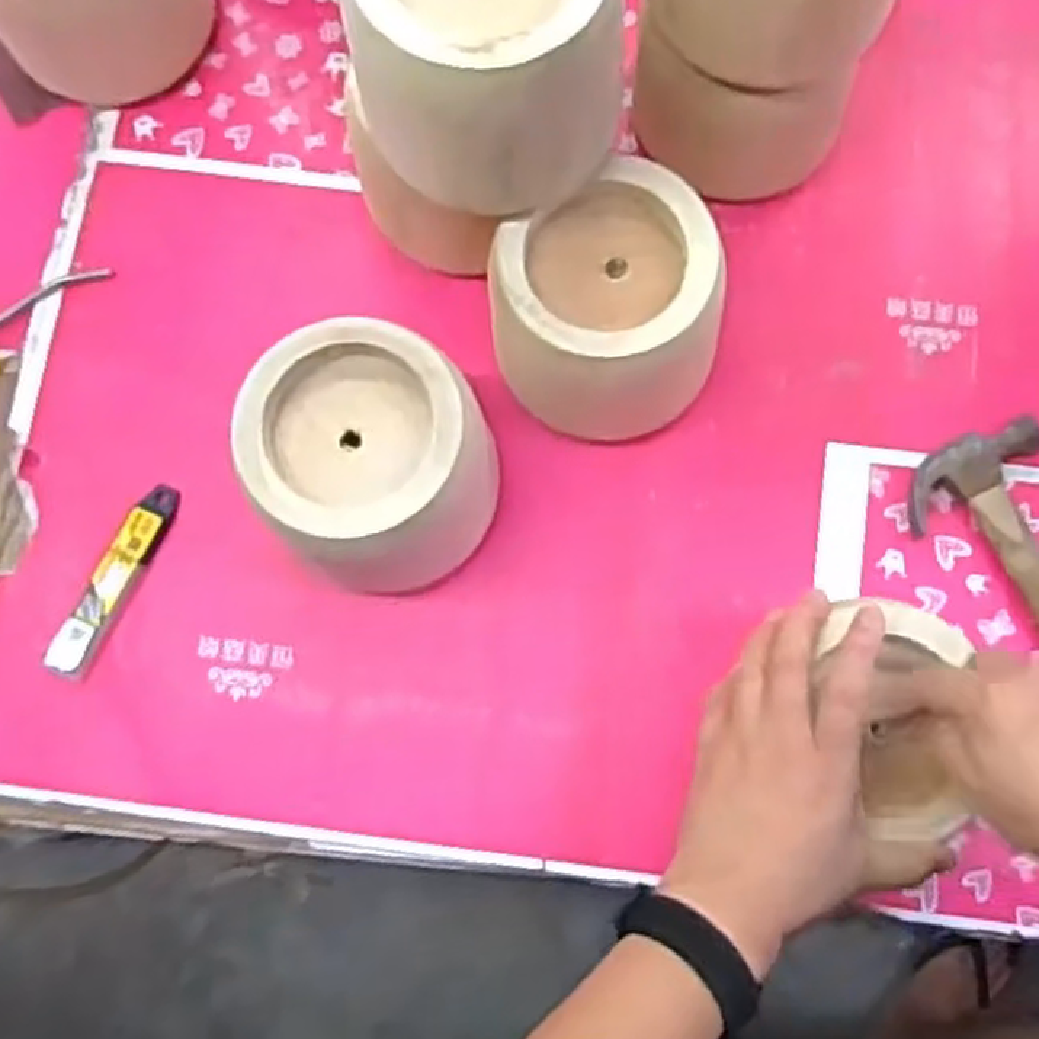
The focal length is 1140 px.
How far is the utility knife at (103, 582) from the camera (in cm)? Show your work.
Opposite edges: (169, 486), (57, 676)
Physical size across the view ≈ 13.6 cm
Apparent size = √((169 - 57)² + (676 - 486)²) = 221 px
Depth = focal length · physical size / apparent size = 1140 · 13.6 / 221 = 70.2 cm
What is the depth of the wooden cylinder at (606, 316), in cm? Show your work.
Opposite edges: (614, 155), (613, 443)
Physical size across the view ≈ 17.1 cm
Apparent size = √((614 - 613)² + (443 - 155)²) = 288 px
Depth = focal length · physical size / apparent size = 1140 · 17.1 / 288 = 67.7 cm
